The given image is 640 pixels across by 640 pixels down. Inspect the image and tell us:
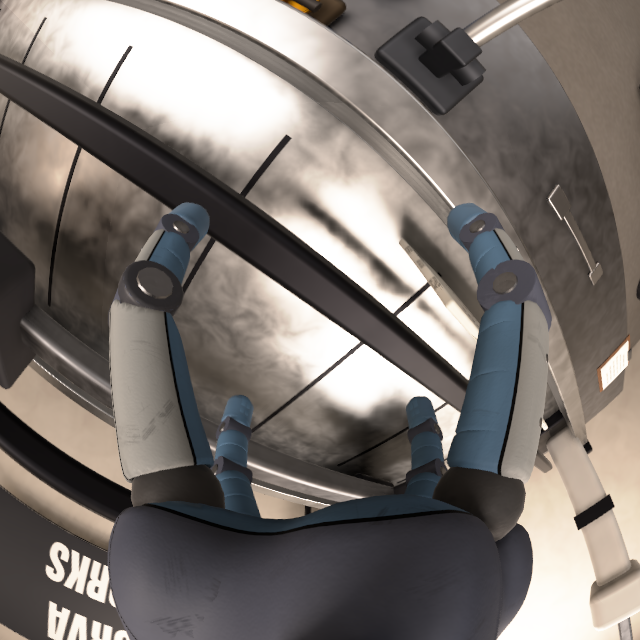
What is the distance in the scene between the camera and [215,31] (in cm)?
18.4

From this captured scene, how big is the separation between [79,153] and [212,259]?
35.3 cm

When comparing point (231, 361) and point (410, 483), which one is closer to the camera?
point (410, 483)

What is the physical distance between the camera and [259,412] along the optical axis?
2.237 ft

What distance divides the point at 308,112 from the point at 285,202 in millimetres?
143

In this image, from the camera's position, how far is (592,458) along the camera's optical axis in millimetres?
1864

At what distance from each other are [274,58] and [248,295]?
37.9 centimetres

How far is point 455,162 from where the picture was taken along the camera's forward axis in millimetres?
243

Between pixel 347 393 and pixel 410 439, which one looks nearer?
pixel 410 439

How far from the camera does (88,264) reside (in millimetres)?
433

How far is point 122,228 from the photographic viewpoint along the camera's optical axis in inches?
15.70

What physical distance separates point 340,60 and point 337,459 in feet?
3.17

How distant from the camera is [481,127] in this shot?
36.9cm

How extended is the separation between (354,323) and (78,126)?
0.40 meters

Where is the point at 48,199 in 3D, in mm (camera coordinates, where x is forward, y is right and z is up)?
(339, -568, 252)

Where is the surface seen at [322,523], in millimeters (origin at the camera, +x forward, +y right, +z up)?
(27, 0, -24)

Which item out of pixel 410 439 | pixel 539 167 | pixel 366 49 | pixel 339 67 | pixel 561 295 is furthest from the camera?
pixel 561 295

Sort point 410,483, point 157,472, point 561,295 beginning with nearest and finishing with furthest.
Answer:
point 157,472
point 410,483
point 561,295

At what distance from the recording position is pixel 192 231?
8.9cm

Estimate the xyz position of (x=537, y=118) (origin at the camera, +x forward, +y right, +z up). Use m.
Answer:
(0.333, 0.447, 0.414)

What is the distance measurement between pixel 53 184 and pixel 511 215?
95.9 cm

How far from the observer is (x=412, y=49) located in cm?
27.1

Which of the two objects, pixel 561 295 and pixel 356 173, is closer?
pixel 356 173
